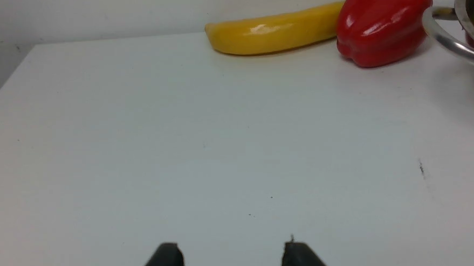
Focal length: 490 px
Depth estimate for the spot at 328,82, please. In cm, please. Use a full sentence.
The spot at 328,82 has a depth from the camera of 45.6 cm.
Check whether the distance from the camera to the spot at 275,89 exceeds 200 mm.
yes
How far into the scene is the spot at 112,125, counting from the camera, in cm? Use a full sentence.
The spot at 112,125 lies at roughly 43.2 cm from the camera.
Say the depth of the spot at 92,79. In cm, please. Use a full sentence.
From the lens, the spot at 92,79 is about 50.3 cm away.
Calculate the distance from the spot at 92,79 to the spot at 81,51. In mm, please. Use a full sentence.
In the real scene, the spot at 92,79 and the spot at 81,51 are separated by 71 mm, point to point.
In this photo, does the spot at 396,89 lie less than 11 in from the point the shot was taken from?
no
